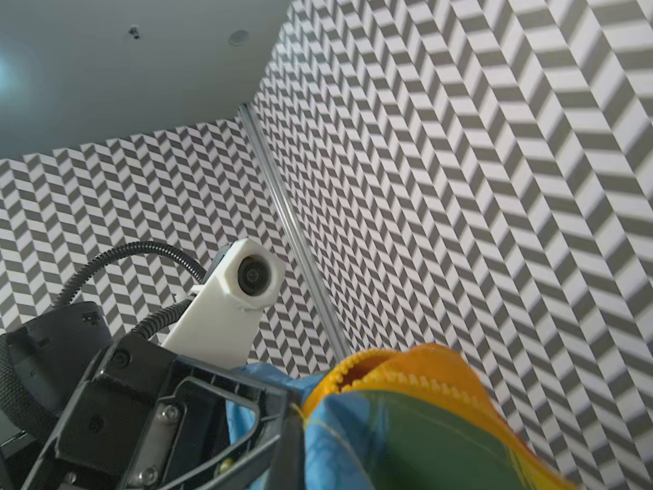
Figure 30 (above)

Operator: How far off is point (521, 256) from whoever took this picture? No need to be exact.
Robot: Point (521, 256) sits about 43 cm away.
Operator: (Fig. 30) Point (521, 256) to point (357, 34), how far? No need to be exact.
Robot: Around 36 cm.
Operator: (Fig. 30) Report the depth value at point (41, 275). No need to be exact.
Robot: 61 cm or so.
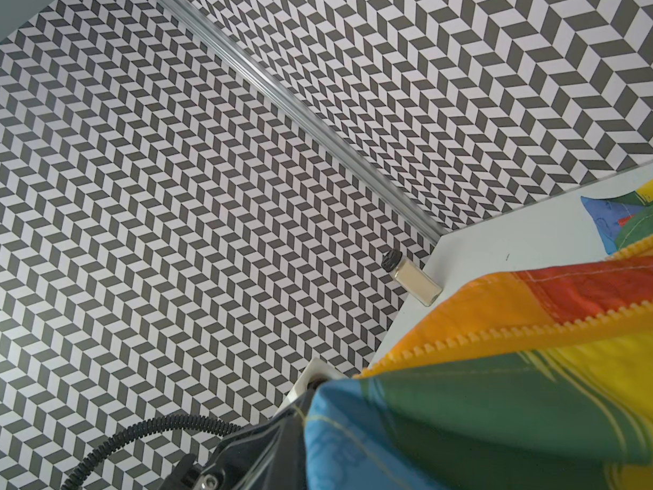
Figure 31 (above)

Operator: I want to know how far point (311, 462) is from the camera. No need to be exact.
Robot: About 7 cm from the camera.
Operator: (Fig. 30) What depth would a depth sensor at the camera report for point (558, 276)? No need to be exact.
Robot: 41 cm or so.
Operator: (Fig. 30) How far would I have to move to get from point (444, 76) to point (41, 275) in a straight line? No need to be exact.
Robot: 73 cm or so.
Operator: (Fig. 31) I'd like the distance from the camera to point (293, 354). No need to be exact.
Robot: About 75 cm.
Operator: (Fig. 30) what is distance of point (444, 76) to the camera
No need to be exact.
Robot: Roughly 43 cm.
